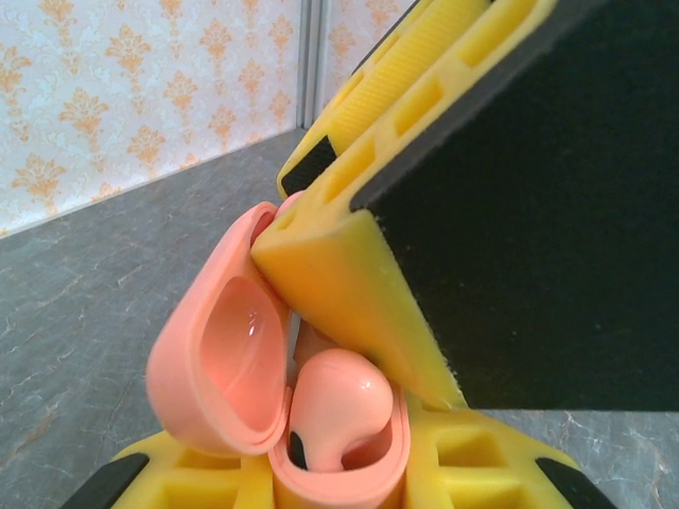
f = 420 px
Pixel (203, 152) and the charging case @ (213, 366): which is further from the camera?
Pixel (203, 152).

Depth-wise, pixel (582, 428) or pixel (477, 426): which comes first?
Pixel (477, 426).

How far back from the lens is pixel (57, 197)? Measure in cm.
51.9 centimeters.

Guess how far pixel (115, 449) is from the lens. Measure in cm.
28.3 centimeters.

